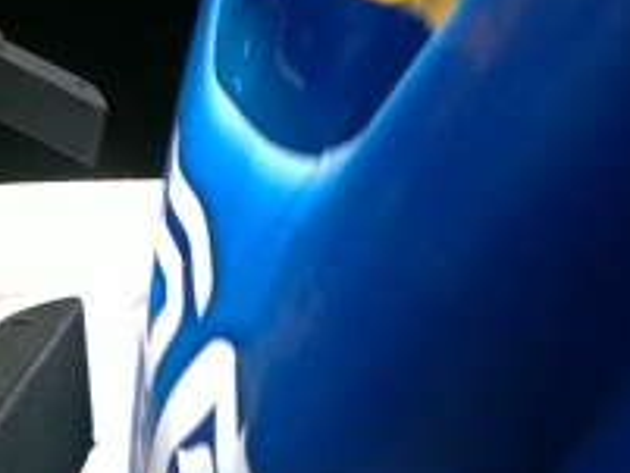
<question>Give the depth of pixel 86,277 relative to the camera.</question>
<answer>Around 29.8 centimeters.</answer>
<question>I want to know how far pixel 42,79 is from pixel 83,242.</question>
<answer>Around 13.0 centimeters.</answer>
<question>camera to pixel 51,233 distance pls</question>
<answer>Around 32.1 centimeters.</answer>
